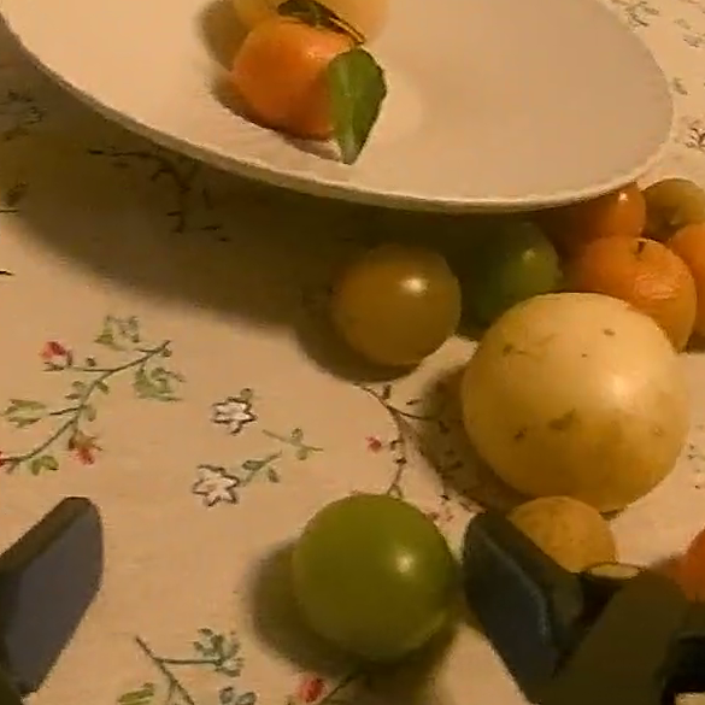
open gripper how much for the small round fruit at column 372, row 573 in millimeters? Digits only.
30
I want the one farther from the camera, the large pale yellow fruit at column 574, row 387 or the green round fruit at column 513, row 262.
green round fruit
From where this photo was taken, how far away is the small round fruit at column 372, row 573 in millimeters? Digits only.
144
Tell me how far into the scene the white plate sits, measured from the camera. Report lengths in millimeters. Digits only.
282
